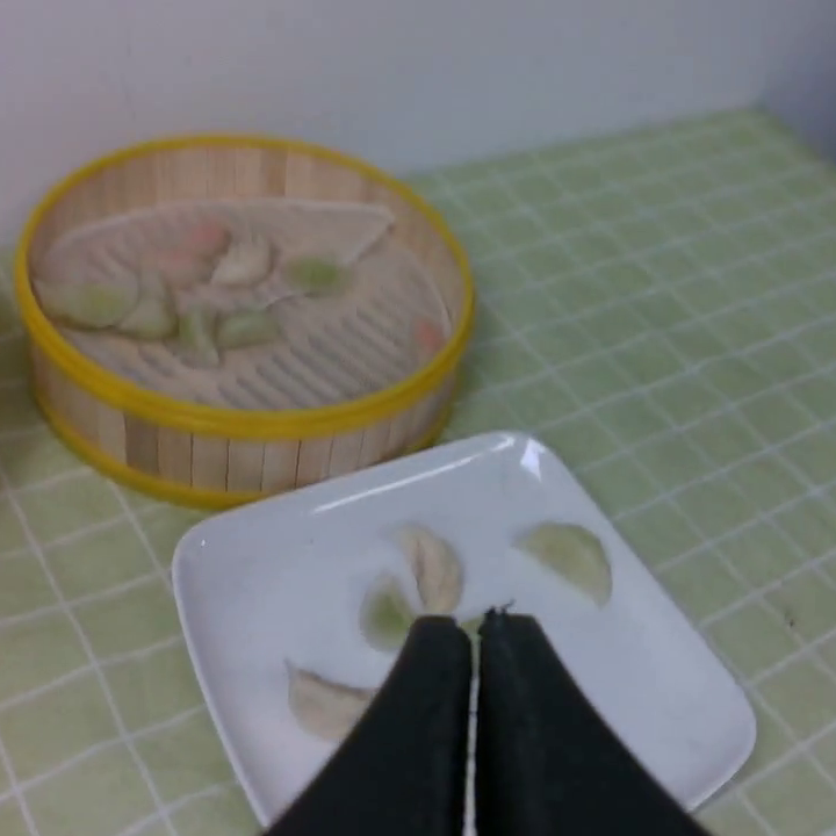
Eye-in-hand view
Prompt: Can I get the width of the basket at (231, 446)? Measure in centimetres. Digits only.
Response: 25.2

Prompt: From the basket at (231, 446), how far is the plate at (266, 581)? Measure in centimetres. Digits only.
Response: 7.0

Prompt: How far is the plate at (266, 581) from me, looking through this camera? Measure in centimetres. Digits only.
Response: 52.8

